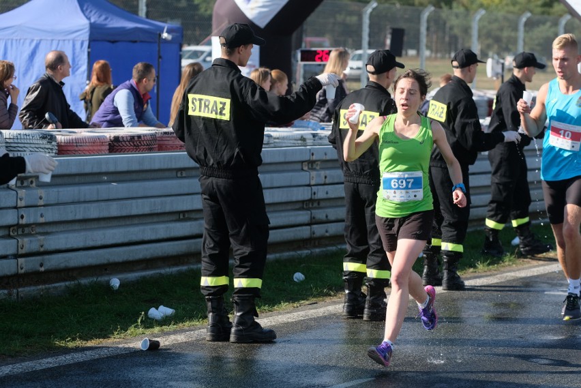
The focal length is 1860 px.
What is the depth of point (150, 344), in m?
12.187
